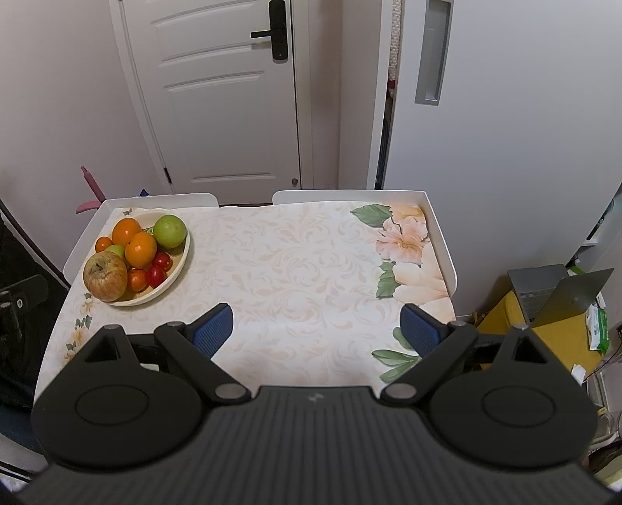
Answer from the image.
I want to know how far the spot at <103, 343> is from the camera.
2.8 in
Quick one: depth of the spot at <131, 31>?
33.3 in
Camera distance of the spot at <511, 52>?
13.1 in
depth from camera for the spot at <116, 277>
12.8 in
